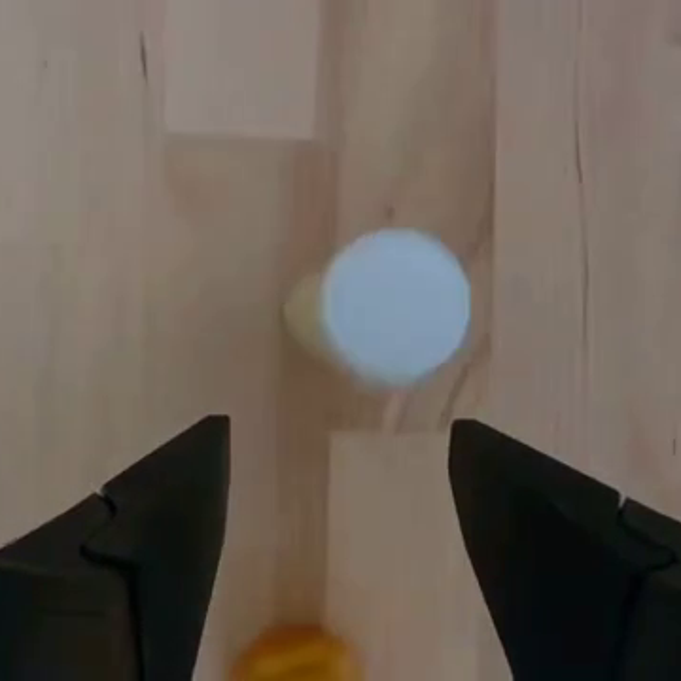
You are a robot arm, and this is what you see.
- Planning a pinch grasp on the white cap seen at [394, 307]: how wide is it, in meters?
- Around 0.026 m
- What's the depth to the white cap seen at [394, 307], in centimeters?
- Around 10.5 cm
